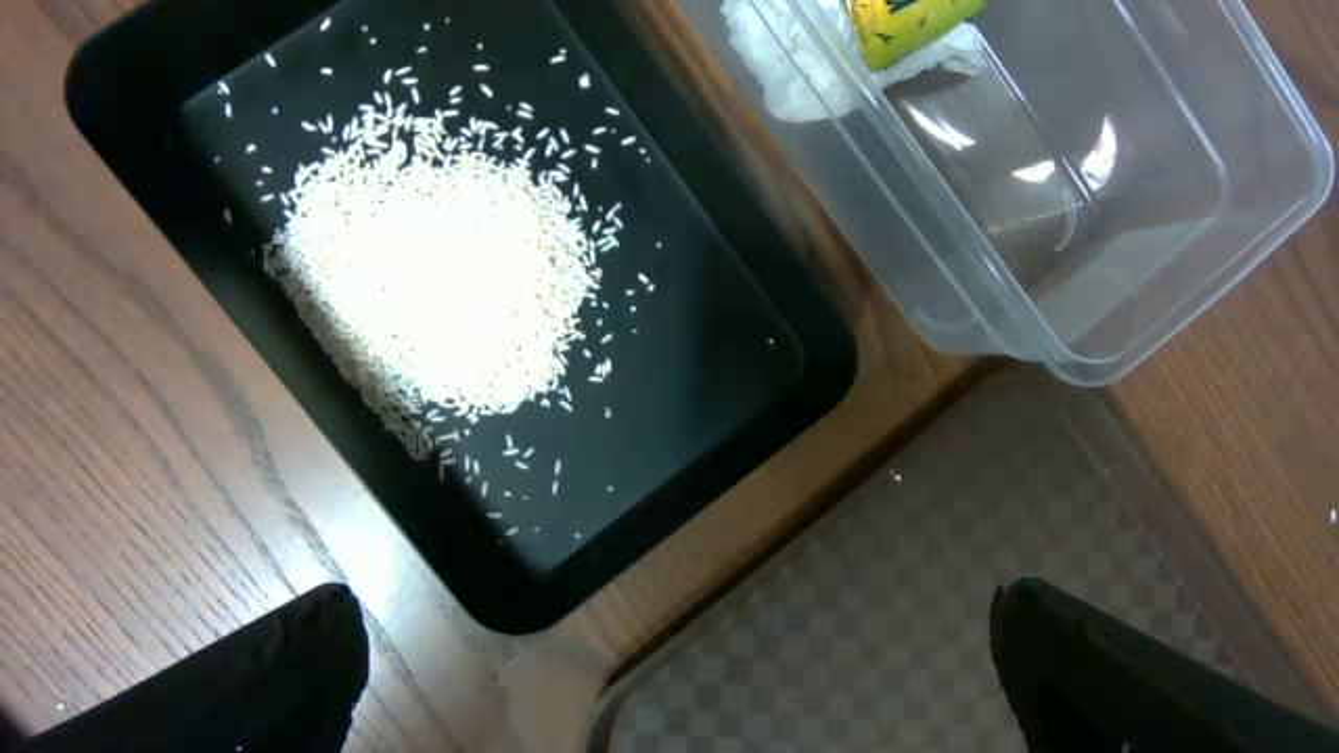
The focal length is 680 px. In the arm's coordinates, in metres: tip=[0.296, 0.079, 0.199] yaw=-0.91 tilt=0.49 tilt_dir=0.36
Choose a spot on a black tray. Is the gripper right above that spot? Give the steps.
Black tray: at (737, 358)
Going straight down, the gripper lands at: (601, 459)
Error right in the image: about 0.061 m
Error up in the image: about 0.044 m
Image right, in the arm's axes = (cos(yaw), sin(yaw)) = (cos(-0.91), sin(-0.91)) = (0.614, -0.790)
Image up, in the arm's axes = (-sin(yaw), cos(yaw)) = (0.790, 0.614)
Move = error right * image right + error up * image up = 0.061 * (0.614, -0.790) + 0.044 * (0.790, 0.614) = (0.072, -0.021) m
Target = tip + move = (0.296, 0.079) + (0.072, -0.021) = (0.368, 0.058) m
Length of the move = sqrt(0.072^2 + (-0.021)^2) = 0.075 m
Lined up (within 0.02 m)? 0.075 >= 0.02, so no
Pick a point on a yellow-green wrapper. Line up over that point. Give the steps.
Yellow-green wrapper: at (900, 30)
Going straight down, the gripper lands at: (601, 459)
Error right in the image: about 0.117 m
Error up in the image: about 0.176 m
Image right, in the arm's axes = (cos(yaw), sin(yaw)) = (cos(-0.91), sin(-0.91)) = (0.614, -0.790)
Image up, in the arm's axes = (-sin(yaw), cos(yaw)) = (0.790, 0.614)
Move = error right * image right + error up * image up = 0.117 * (0.614, -0.790) + 0.176 * (0.790, 0.614) = (0.211, 0.016) m
Target = tip + move = (0.296, 0.079) + (0.211, 0.016) = (0.507, 0.095) m
Length of the move = sqrt(0.211^2 + 0.016^2) = 0.212 m
Lined up to begin with (within 0.02 m)? 0.212 >= 0.02, so no
